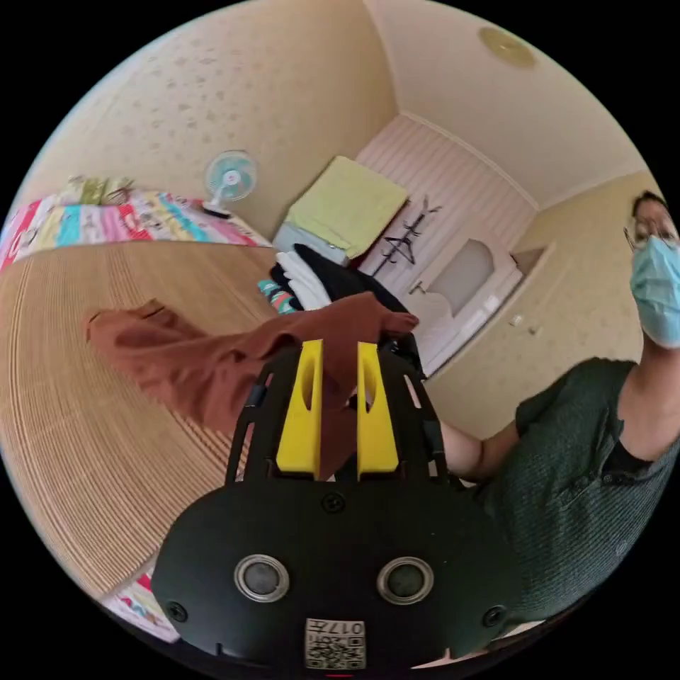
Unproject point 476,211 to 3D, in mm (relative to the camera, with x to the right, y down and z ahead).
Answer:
(1600, -1626, 1742)

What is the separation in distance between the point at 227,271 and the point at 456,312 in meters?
2.366

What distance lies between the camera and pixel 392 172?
1900 millimetres

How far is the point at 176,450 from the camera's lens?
0.220 metres

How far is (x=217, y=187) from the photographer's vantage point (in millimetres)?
954

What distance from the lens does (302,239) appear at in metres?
2.035

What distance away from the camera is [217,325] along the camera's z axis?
0.466 m

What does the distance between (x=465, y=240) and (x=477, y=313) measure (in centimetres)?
88.8

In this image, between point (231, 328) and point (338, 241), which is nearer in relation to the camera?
point (231, 328)

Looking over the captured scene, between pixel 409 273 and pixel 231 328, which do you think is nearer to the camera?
pixel 231 328

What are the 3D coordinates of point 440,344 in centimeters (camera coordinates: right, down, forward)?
(123.2, -3.0, 236.3)

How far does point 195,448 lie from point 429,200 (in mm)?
2795

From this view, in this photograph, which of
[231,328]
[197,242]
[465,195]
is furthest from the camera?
[465,195]

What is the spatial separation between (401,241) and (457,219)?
30.38 inches

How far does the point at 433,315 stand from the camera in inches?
88.66

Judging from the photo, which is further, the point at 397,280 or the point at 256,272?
the point at 397,280

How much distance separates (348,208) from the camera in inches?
74.85

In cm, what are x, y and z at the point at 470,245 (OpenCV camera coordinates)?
(149.1, -118.5, 187.5)

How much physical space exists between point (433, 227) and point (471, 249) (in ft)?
1.690

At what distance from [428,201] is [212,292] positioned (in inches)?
97.98

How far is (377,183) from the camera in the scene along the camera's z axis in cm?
178.5

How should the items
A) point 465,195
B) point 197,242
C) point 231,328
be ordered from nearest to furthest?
point 231,328 < point 197,242 < point 465,195

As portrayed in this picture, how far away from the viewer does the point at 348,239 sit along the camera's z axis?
1.990 metres
